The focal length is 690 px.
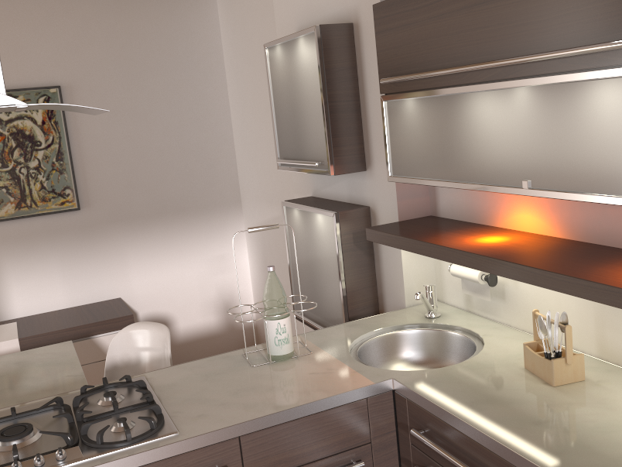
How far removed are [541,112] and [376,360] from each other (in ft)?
3.81

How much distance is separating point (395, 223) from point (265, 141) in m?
1.85

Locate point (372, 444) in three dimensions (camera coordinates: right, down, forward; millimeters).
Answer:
(185, 631, 2066)

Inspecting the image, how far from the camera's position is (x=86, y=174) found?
4517mm

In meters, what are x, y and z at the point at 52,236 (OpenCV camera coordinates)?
(-1.68, 0.02, 4.48)

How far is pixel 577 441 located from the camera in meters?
1.59

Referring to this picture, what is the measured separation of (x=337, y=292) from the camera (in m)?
2.94

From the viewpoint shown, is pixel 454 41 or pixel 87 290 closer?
pixel 454 41

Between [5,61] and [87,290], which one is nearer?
[5,61]

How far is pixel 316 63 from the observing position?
2.75m

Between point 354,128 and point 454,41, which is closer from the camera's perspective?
point 454,41

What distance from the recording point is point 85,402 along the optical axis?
6.98 feet

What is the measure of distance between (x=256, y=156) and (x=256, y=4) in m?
0.97

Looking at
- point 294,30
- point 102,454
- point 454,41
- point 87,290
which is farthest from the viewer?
point 87,290

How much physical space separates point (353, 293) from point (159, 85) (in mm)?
2453

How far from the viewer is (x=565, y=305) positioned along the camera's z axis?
2.13 meters

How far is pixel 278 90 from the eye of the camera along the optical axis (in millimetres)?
3160

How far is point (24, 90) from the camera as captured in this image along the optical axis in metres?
4.29

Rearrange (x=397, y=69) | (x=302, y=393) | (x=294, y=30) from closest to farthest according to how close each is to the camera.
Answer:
(x=302, y=393), (x=397, y=69), (x=294, y=30)

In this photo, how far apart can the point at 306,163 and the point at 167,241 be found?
84.0 inches

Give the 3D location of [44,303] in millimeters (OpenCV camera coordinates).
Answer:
(-1736, 458, 4508)

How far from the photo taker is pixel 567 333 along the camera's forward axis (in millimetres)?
1864

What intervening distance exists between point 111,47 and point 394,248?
2701 mm
